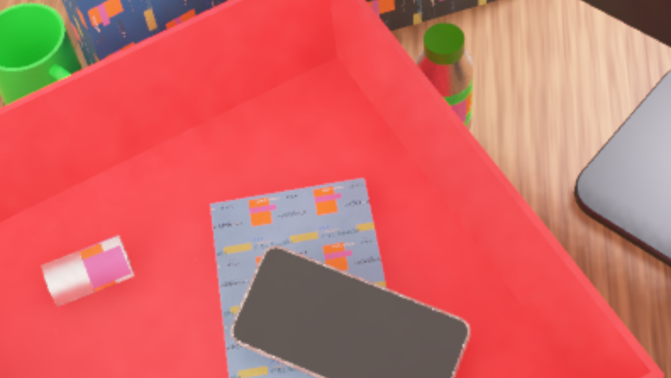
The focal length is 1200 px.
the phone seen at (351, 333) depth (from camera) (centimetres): 83.1
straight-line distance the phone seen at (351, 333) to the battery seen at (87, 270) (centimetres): 20.2
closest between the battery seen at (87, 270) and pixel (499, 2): battery seen at (87, 270)
